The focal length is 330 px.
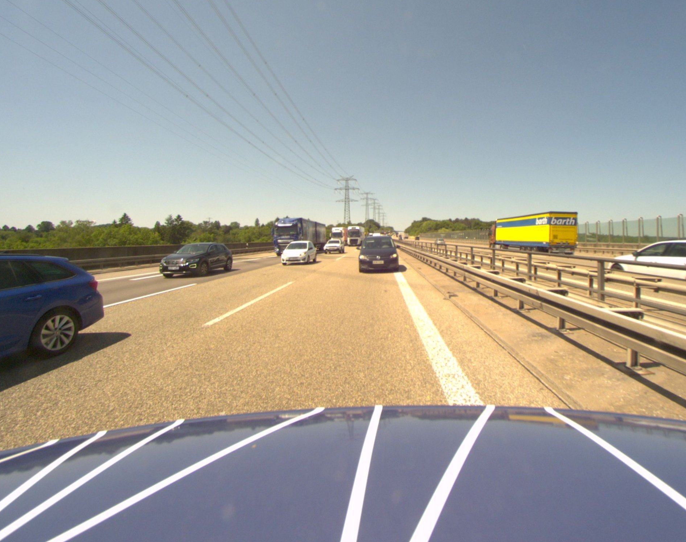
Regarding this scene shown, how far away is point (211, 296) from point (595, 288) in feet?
39.2

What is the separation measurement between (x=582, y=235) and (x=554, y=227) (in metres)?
2.34

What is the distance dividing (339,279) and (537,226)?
25601 mm

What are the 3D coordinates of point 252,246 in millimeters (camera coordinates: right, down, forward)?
(-11408, -3303, 44026)

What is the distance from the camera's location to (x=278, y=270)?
1870 cm

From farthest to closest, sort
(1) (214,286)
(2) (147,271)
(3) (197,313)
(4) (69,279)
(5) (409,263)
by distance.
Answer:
(2) (147,271) > (5) (409,263) > (1) (214,286) > (3) (197,313) > (4) (69,279)

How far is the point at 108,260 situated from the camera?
20.3 meters

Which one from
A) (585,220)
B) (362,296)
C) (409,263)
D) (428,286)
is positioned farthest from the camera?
(585,220)

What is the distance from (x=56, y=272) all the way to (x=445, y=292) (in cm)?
792

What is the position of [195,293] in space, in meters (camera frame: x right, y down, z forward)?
(-4.68, 0.69, 11.42)

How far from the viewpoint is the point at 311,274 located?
622 inches

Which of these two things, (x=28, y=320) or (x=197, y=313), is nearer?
(x=28, y=320)

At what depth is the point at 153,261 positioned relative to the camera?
25.9 m

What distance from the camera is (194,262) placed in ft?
50.4

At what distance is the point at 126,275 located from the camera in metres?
18.9

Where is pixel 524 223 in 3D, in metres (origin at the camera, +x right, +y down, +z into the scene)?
(19.22, -4.96, 32.59)

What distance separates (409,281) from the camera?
11925 millimetres

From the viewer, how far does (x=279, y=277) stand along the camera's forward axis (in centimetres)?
1537

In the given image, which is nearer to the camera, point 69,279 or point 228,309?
point 69,279

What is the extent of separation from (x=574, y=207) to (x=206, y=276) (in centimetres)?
2702

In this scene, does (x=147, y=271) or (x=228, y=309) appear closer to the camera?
(x=228, y=309)

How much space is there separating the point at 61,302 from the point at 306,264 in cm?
1669

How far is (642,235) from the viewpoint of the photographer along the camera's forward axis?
89.0 ft
